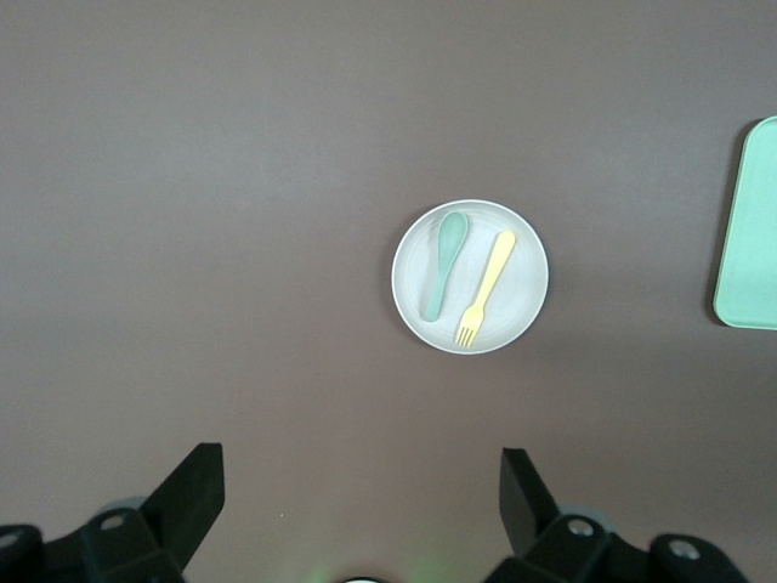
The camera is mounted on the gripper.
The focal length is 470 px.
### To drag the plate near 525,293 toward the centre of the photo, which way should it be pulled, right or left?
left

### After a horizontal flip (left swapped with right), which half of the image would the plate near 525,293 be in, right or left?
left

